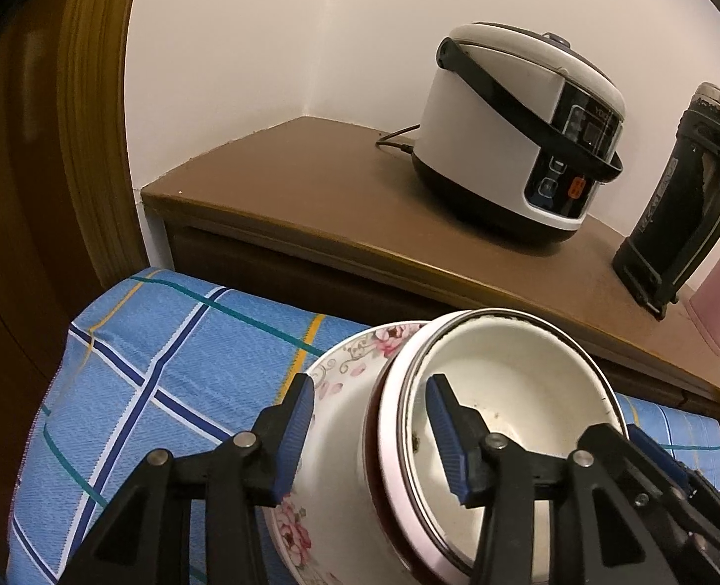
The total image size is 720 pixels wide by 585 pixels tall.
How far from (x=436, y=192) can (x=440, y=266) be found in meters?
0.11

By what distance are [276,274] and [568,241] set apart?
354mm

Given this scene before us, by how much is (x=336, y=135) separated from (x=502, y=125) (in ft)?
0.98

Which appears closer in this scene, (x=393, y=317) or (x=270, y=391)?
(x=270, y=391)

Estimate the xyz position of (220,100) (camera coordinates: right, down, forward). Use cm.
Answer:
(-16.7, -22.9, 28.1)

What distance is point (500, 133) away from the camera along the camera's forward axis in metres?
0.20

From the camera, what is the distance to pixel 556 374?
0.12m

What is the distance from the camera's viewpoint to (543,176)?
8.20 inches

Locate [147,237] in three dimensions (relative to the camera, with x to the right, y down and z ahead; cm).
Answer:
(-21.7, -5.8, 25.3)

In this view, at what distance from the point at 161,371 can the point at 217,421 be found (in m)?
0.05

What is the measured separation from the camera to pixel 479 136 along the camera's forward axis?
21.6 centimetres

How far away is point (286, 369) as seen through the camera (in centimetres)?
18.0

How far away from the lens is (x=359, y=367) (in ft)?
0.51

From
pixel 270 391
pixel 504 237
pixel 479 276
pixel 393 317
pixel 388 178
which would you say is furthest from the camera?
pixel 388 178

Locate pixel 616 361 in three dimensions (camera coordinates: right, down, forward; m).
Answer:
(0.251, 0.065, 0.214)

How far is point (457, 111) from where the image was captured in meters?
0.22

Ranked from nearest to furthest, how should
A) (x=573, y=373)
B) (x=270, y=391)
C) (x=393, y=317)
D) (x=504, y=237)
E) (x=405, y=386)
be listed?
(x=405, y=386)
(x=573, y=373)
(x=270, y=391)
(x=393, y=317)
(x=504, y=237)

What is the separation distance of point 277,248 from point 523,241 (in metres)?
0.24

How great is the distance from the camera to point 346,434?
13.6 cm

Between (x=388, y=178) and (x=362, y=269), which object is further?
(x=388, y=178)

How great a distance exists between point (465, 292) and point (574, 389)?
118mm

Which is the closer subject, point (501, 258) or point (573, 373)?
point (573, 373)

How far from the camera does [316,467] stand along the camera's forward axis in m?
0.12
